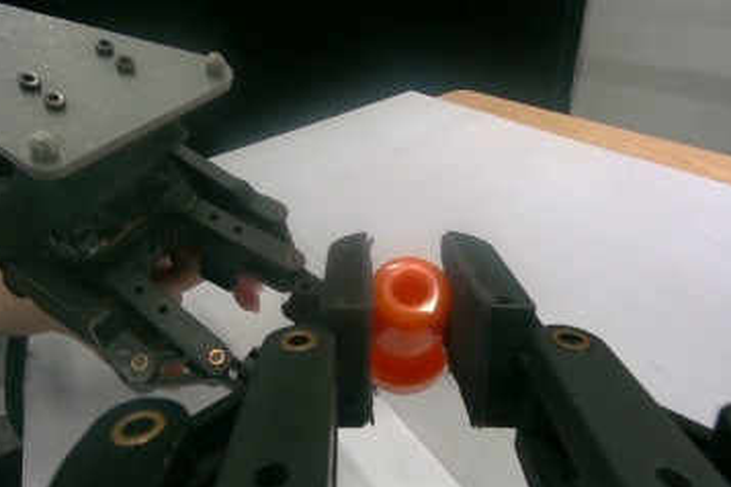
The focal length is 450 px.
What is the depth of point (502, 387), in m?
0.07
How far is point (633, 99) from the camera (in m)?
1.51
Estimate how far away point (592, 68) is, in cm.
155.6
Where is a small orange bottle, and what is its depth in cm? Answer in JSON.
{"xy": [410, 316], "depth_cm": 8.9}
